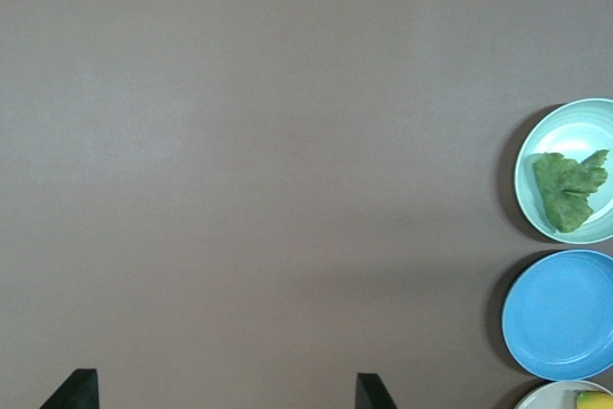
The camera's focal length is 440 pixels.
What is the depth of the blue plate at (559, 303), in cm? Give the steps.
Physical size ≈ 18.7 cm
Edges: (557, 252), (557, 380)
Apparent size = 380 − 252 = 128 px
Depth = focal length × physical size ÷ apparent size = 440 × 18.7 ÷ 128 = 64.3 cm
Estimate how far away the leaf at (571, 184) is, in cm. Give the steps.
Physical size ≈ 9.7 cm
Edges: (570, 158), (573, 229)
Apparent size = √((573 − 570)² + (229 − 158)²) = 71 px
Depth = focal length × physical size ÷ apparent size = 440 × 9.7 ÷ 71 = 60.1 cm
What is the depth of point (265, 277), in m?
0.64
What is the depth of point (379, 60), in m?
0.60
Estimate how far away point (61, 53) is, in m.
0.60
